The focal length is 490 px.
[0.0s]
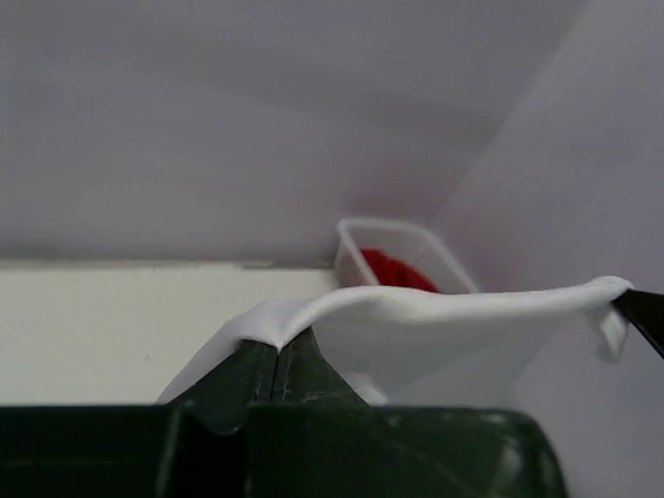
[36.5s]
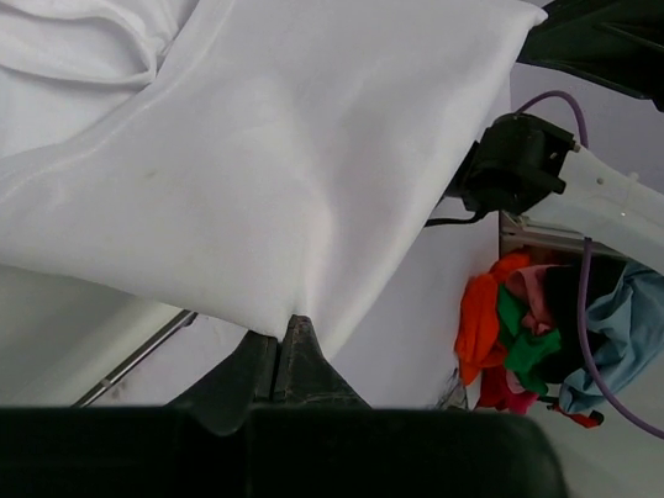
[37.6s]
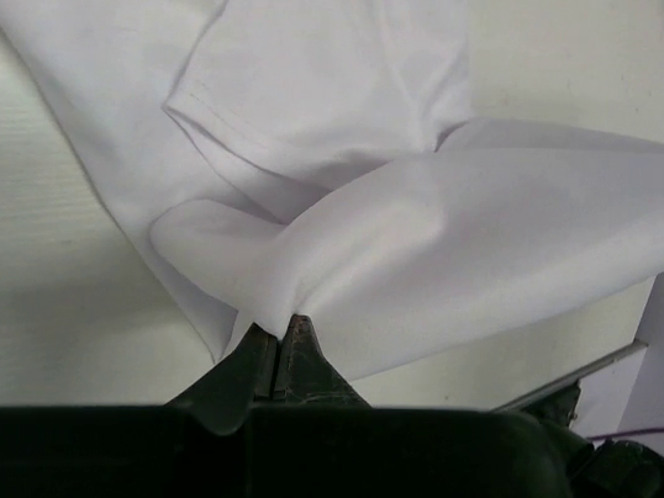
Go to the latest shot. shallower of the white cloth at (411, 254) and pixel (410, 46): The white cloth at (411, 254)
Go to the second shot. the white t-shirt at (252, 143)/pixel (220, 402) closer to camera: Pixel (220, 402)
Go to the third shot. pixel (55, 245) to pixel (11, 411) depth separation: 7 in
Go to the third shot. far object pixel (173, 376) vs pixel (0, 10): Pixel (173, 376)
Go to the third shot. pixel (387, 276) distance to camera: 6 in
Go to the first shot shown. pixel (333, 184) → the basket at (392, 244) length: 9 in
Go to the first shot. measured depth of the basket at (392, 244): 42 in
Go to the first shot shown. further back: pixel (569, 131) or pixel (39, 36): Pixel (569, 131)
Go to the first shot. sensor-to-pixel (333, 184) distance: 35 in
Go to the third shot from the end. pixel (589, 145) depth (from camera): 33 in
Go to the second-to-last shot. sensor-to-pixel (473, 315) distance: 31 in
